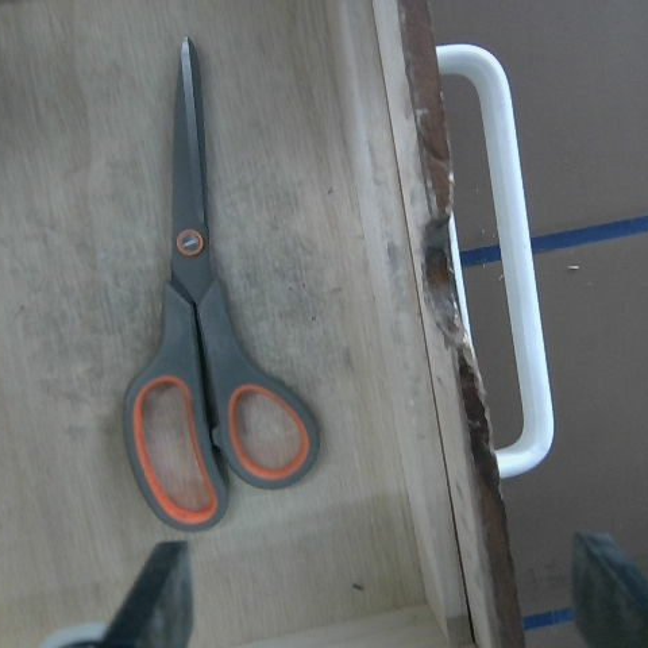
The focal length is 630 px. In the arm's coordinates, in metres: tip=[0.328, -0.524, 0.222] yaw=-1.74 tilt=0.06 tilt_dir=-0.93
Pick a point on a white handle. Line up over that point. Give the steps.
White handle: pixel (470, 61)
Going straight down, the gripper lands at: (348, 436)
Gap right in the image ~ 0.045 m
Gap up in the image ~ 0.149 m
Image right, in the arm's axes = (cos(yaw), sin(yaw)) = (cos(-1.74), sin(-1.74)) = (-0.168, -0.986)
Image up, in the arm's axes = (-sin(yaw), cos(yaw)) = (0.986, -0.168)
Move = gap right * image right + gap up * image up = 0.045 * (-0.168, -0.986) + 0.149 * (0.986, -0.168) = (0.139, -0.069) m
Target = tip + move = (0.328, -0.524) + (0.139, -0.069) = (0.467, -0.593) m
Distance to move = sqrt(0.139**2 + (-0.069)**2) = 0.155 m
Already lined up (within 0.02 m)? 0.155 >= 0.02, so no
